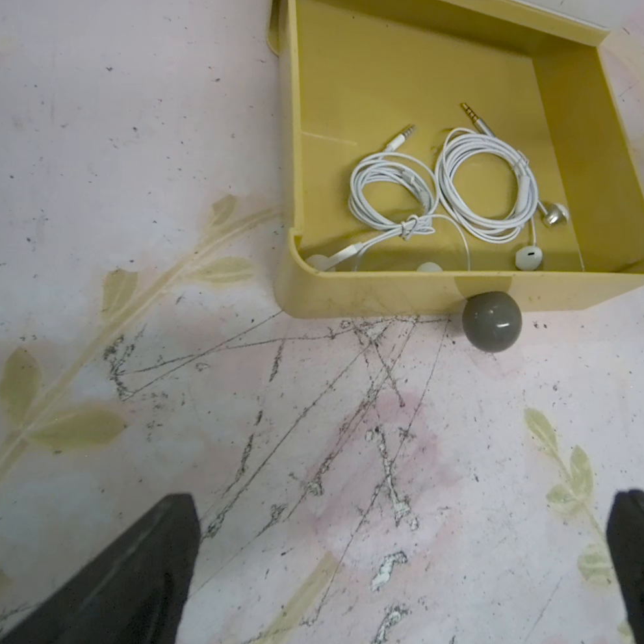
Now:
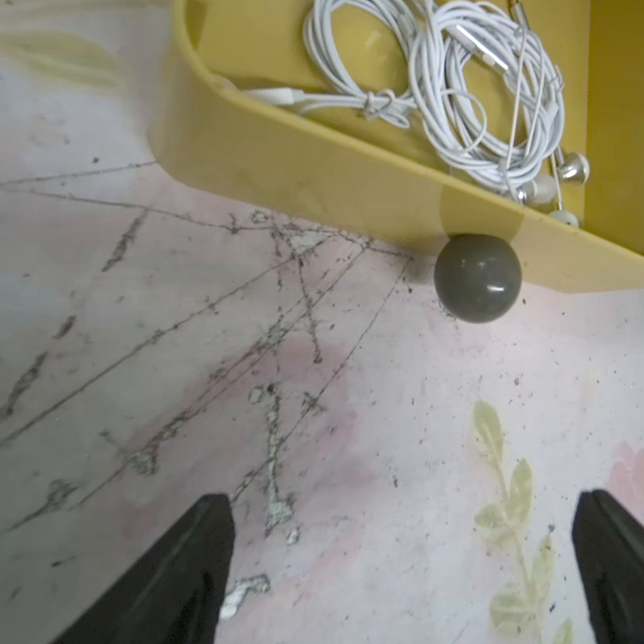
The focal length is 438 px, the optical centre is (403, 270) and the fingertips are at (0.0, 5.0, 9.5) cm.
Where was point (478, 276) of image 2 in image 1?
[489, 320]
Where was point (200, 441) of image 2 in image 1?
[343, 470]
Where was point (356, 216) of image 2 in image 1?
[404, 304]
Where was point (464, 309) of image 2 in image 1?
[489, 345]
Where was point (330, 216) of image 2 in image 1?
[387, 309]
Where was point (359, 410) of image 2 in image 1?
[437, 432]
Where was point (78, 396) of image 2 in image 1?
[273, 455]
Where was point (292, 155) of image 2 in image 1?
[359, 288]
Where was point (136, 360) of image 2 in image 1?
[297, 428]
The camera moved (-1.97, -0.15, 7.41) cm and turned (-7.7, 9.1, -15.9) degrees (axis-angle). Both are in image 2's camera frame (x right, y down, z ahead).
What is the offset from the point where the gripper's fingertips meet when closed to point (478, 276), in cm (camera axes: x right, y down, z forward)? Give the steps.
Same point in image 1: (489, 320)
Lens distortion: small
Without the rotation = (489, 320) rotated by (7.7, -9.1, 15.9) degrees = (410, 273)
Shift in x = 410 - 478 = -68 px
Pixels from centre = 410 - 403 = 7 px
Depth = (focal length · move right - pixels from centre · move ahead) / shift = (438 · (-1.97) - 7 · 7.41) / (-68) = (-862.86 - 51.87) / (-68) = -914.73 / (-68) = 13.5 cm
Right of the camera = (x - centre x) · depth / focal length = (478 - 403) · 13.5 / 438 = 2.3 cm
Down from the camera = (y - centre y) · depth / focal length = (276 - 270) · 13.5 / 438 = 0.2 cm
From the fingertips = (right, down, depth) - fingertips = (2.3, 0.2, 13.5) - (0.0, 5.0, 9.5) = (2.3, -4.8, 4.0) cm
Is that point where the fingertips would close? no
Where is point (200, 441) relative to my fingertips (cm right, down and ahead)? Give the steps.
Same point in image 1: (343, 470)
Lens distortion: small, but non-square pixels can throw off triangulation
Estimated depth ≈ 12.0 cm
Right of the camera ≈ -5.6 cm
Down from the camera ≈ 4.4 cm
From the fingertips = (right, down, depth) - fingertips = (-5.6, 4.4, 12.0) - (0.0, 5.0, 9.5) = (-5.6, -0.6, 2.5) cm
Is that point where the fingertips would close? no
